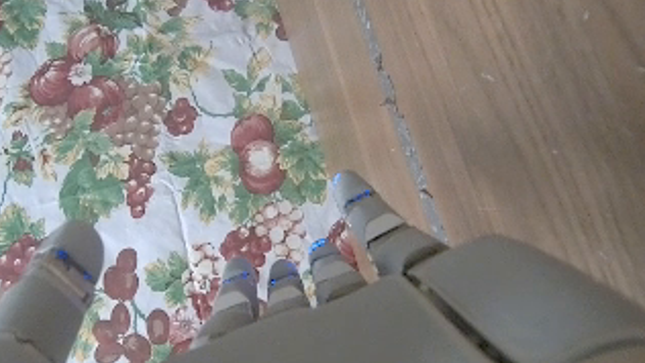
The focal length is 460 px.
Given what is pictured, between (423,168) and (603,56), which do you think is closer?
(603,56)

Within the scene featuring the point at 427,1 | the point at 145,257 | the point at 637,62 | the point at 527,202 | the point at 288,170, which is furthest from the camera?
the point at 288,170

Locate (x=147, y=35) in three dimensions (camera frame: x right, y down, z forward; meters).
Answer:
(-0.231, -0.175, 0.579)

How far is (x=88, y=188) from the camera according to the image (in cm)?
51.7

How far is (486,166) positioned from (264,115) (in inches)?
15.22

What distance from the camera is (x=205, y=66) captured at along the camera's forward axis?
577mm

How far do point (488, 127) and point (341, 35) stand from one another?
193 millimetres

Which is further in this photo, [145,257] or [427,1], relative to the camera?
[145,257]

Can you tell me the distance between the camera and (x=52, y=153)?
522 millimetres

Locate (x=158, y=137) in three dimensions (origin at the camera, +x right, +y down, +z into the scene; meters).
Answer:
(-0.205, -0.049, 0.544)

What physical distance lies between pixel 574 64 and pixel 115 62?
0.547m

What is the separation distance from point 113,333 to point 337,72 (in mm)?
352

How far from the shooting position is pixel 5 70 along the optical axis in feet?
1.788

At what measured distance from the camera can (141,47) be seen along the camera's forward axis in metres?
0.573

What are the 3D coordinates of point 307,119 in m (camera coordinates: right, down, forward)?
(-0.023, -0.070, 0.574)

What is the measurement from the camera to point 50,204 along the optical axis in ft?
1.658

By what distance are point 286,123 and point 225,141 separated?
79 mm

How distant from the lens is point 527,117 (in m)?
0.183

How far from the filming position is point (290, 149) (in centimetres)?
56.1

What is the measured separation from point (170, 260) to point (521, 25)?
43.6cm

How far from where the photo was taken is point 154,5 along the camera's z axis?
1.941 ft

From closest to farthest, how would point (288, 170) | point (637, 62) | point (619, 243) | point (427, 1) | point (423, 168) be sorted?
point (637, 62) → point (619, 243) → point (427, 1) → point (423, 168) → point (288, 170)

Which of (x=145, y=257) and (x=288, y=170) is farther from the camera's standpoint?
(x=288, y=170)
